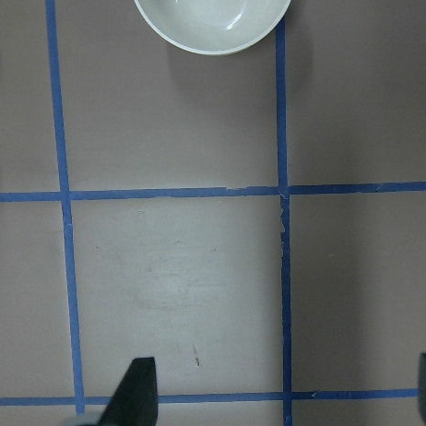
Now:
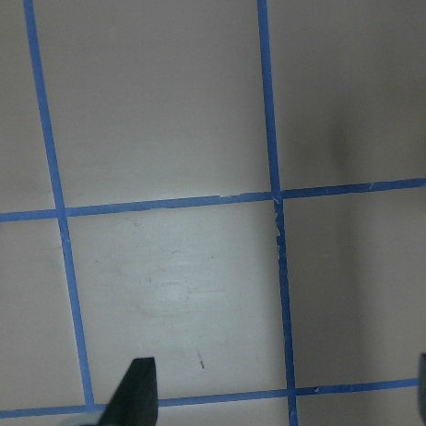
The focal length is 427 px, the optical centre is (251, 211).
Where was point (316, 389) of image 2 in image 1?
[313, 394]
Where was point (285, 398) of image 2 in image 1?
[280, 402]
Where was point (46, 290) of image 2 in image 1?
[44, 275]
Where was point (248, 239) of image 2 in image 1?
[252, 233]
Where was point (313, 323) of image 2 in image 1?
[314, 324]
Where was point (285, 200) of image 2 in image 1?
[292, 196]
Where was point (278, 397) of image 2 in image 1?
[274, 401]
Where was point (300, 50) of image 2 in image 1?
[314, 46]
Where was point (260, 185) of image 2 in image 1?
[267, 180]
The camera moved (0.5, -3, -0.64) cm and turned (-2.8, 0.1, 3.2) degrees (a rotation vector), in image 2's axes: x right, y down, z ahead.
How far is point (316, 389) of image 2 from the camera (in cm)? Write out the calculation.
Match in image 1: (313, 394)
Lens distortion: small
Without the rotation = (313, 394) rotated by (2.8, -0.1, -3.2) degrees = (320, 366)
Shift in y = 366 - 389 = -23 px
Pixels from centre = 366 - 211 = 155 px
Depth = (focal length * move down - pixels from centre * move ahead) / shift = (427 * (-3) - 155 * (-0.64)) / (-23) = (-1281 - (-99.2)) / (-23) = -1181.8 / (-23) = 51.4 cm
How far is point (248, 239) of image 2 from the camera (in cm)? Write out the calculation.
Match in image 1: (252, 233)
Lens distortion: small
Without the rotation = (252, 233) rotated by (2.8, -0.1, -3.2) degrees = (252, 212)
Shift in y = 212 - 239 = -27 px
Pixels from centre = 212 - 211 = 1 px
Depth = (focal length * move down - pixels from centre * move ahead) / shift = (427 * (-3) - 1 * (-0.64)) / (-27) = (-1281 - (-0.64)) / (-27) = -1280.36 / (-27) = 47.4 cm
